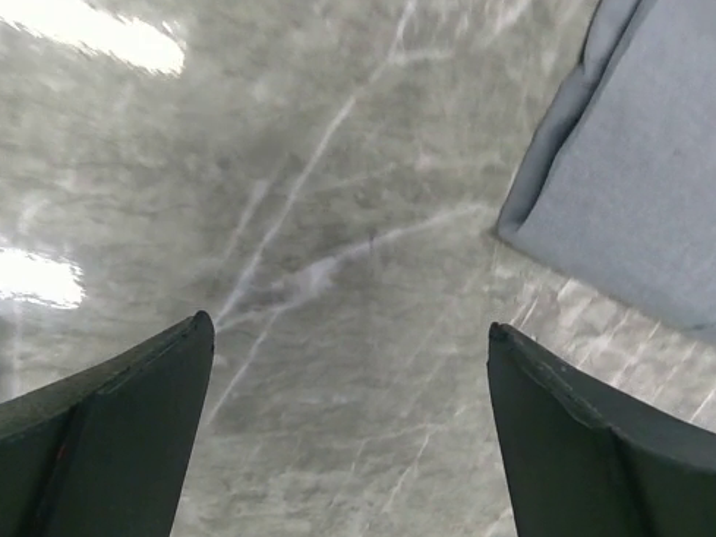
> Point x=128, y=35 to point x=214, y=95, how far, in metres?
0.035 m.
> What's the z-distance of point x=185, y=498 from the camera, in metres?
0.253 m.
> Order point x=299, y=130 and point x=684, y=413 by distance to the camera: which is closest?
Point x=299, y=130.
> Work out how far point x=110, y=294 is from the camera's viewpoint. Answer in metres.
0.222 m.
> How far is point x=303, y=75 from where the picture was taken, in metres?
0.224 m.
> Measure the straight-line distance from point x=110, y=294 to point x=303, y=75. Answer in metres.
0.113 m.
